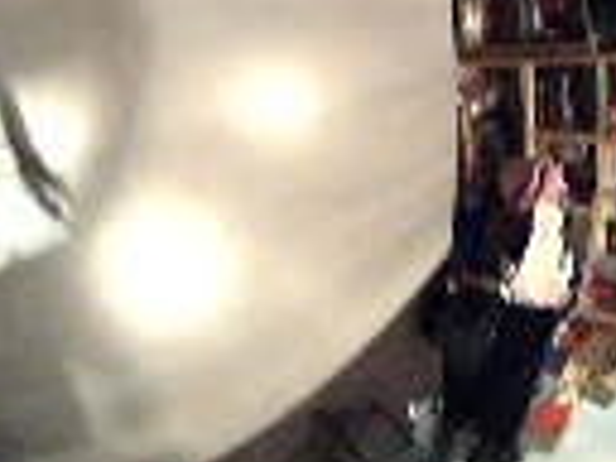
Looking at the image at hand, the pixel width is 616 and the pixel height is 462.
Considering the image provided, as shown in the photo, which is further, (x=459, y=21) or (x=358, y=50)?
(x=459, y=21)

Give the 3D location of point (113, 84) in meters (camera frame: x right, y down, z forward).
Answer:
(-0.131, -0.085, 0.209)

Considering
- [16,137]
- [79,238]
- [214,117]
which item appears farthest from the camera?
[214,117]

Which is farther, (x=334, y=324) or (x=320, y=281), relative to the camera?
(x=334, y=324)

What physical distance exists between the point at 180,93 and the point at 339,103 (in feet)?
0.523

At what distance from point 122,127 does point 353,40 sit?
0.232 m

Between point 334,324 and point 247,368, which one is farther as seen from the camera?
point 334,324

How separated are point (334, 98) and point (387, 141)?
3.83 inches

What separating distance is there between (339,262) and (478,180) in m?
1.904

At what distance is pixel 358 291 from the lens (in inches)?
17.68

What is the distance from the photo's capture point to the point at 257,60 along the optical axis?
0.266 meters

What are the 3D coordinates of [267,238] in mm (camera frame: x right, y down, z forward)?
(-36, 7, 337)

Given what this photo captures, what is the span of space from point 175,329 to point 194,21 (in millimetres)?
251

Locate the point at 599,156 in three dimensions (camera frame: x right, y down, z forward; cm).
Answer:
(139.8, -19.3, 149.9)

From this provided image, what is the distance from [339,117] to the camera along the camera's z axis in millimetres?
342

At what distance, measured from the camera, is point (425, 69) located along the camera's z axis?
40.9 centimetres

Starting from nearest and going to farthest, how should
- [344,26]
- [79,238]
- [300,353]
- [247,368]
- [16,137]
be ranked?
[16,137]
[79,238]
[344,26]
[247,368]
[300,353]

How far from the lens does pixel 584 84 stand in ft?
5.253

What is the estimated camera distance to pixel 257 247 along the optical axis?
0.335m

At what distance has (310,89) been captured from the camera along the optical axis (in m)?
0.309

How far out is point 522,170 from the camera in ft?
4.245

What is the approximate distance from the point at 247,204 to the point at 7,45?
215 mm

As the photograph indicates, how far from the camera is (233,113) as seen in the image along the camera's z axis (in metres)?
0.272
